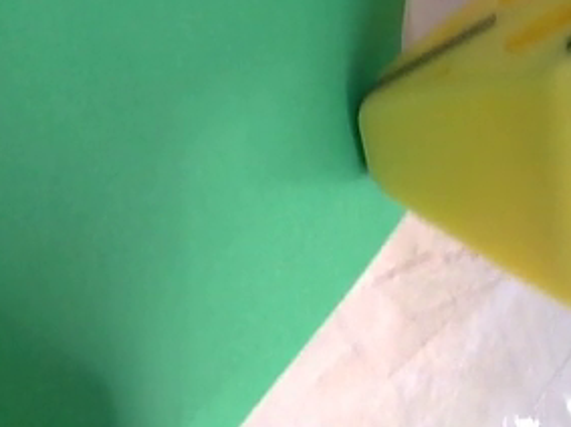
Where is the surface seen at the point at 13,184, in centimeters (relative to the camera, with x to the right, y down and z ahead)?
(-2.6, -0.3, 7.5)

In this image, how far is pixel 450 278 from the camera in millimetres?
154

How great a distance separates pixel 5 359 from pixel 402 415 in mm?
89

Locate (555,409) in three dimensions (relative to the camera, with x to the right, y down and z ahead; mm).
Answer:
(66, 49, 212)

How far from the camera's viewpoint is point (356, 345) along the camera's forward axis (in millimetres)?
132

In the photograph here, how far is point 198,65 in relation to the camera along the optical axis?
0.297ft

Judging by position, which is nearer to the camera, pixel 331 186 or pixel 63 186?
pixel 63 186

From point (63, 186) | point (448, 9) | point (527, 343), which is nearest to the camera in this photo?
point (63, 186)

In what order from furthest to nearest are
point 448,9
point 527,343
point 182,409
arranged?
1. point 527,343
2. point 448,9
3. point 182,409

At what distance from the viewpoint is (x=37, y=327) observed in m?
0.080

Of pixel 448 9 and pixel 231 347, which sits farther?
pixel 448 9

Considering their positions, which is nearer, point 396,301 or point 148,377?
point 148,377

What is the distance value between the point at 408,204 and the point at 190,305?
0.037m

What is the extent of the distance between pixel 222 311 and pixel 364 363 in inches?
1.56

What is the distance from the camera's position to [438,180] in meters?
0.110

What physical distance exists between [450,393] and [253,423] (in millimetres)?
61

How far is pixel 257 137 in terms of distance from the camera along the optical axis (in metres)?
0.102

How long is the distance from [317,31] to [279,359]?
4.6 cm

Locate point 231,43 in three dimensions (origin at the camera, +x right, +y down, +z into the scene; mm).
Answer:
(-6, -20, 94)

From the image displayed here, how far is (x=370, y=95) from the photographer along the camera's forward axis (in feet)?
0.382

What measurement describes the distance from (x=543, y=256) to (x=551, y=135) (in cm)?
1.7

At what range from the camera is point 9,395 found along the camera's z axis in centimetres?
7.9

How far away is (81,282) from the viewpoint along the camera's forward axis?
0.084 metres
